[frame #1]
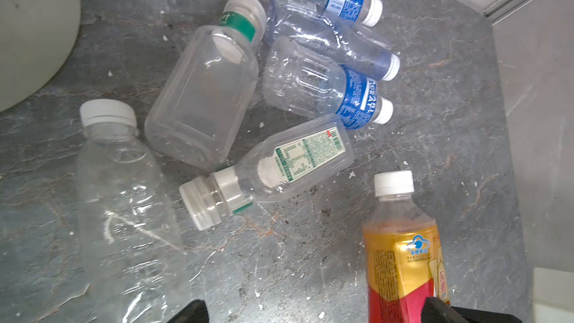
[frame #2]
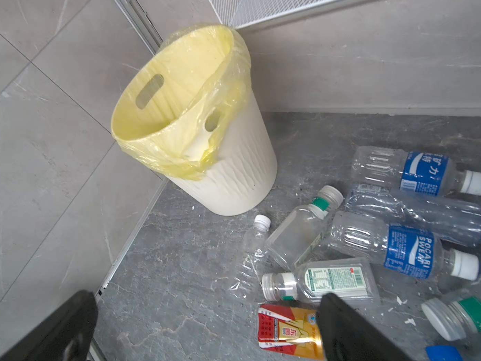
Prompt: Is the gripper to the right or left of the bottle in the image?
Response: left

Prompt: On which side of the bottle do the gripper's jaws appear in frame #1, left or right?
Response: left

